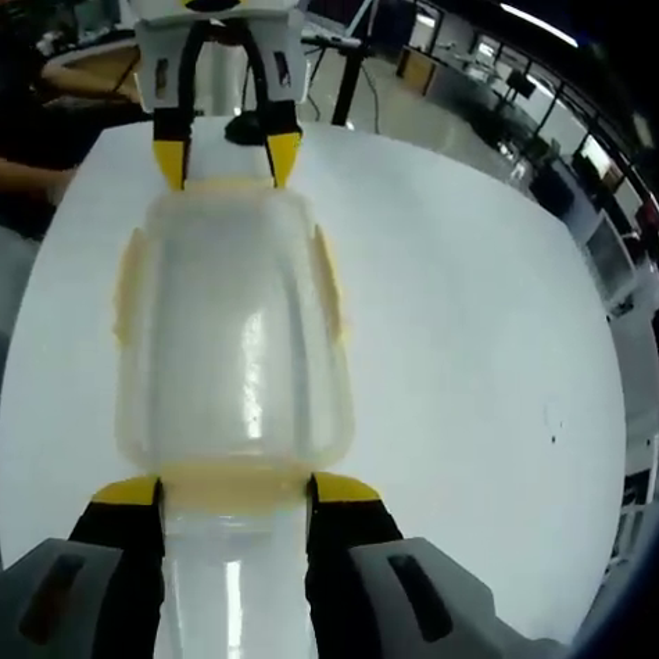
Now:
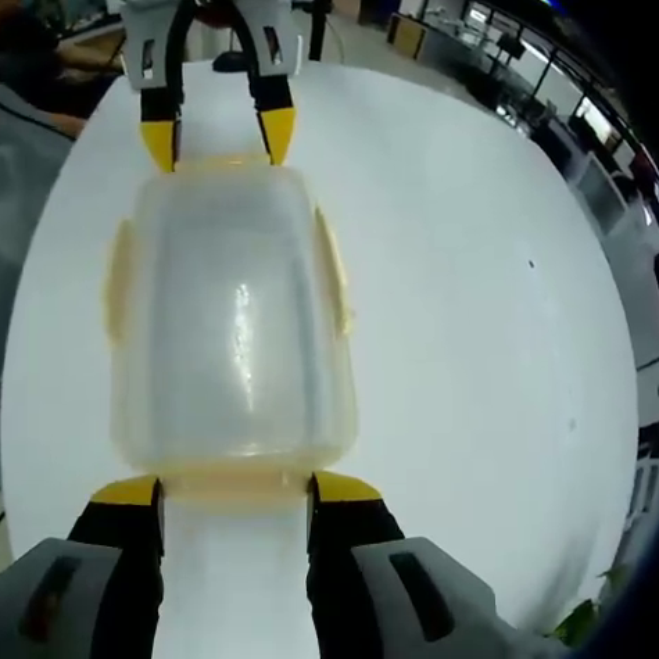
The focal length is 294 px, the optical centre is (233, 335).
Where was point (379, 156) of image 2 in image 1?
[435, 332]
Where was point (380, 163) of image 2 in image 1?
[436, 346]
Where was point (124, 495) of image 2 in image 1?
on the gripper
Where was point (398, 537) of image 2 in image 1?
on the gripper
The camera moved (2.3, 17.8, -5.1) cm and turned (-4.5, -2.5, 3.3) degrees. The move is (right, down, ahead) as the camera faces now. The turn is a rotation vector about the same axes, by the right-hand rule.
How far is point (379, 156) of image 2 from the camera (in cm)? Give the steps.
In image 1: (435, 332)
Lens distortion: too large to triangulate
Estimated depth ≈ 26.4 cm
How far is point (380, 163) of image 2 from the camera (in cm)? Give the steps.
In image 1: (436, 346)
Lens distortion: too large to triangulate
Estimated depth ≈ 25.9 cm
